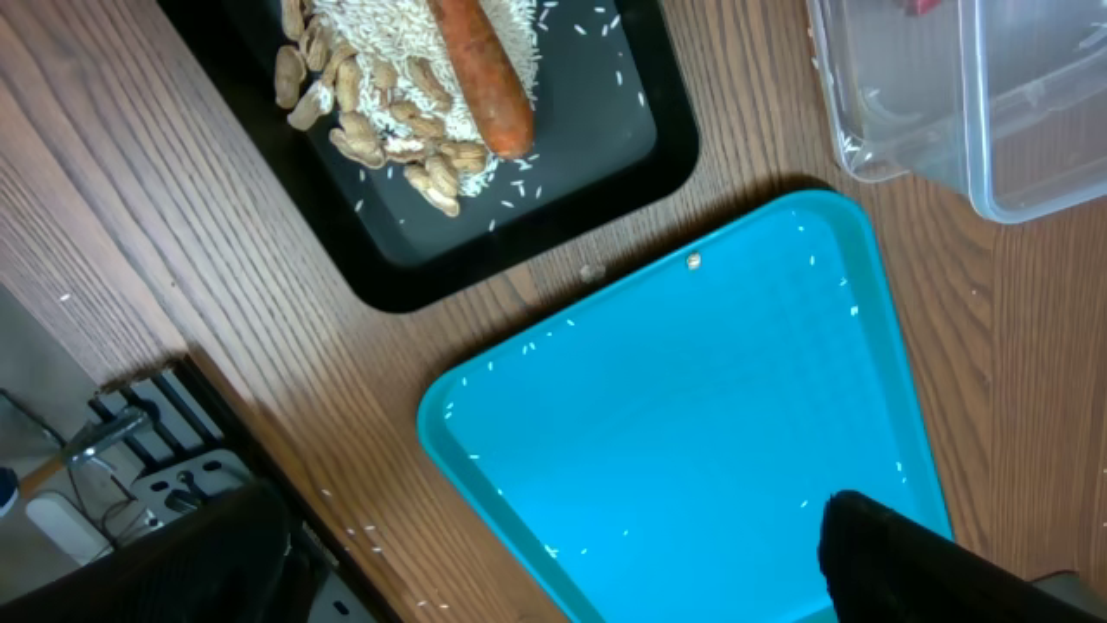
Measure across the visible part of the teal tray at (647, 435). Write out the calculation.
True size ≈ 30.8 cm
Edges: (517, 556), (905, 357)
Size in the image = √((905 - 517)² + (556 - 357)²) = 436 px
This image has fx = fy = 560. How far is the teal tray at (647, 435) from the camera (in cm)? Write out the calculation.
Distance = focal length · true size / size in the image = 560 · 30.8 / 436 = 39.6 cm
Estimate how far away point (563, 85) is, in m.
0.283
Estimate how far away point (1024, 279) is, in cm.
37.1
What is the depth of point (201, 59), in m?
0.230
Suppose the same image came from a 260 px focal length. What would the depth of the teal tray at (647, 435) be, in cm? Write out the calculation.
Distance = focal length · true size / size in the image = 260 · 30.8 / 436 = 18.4 cm
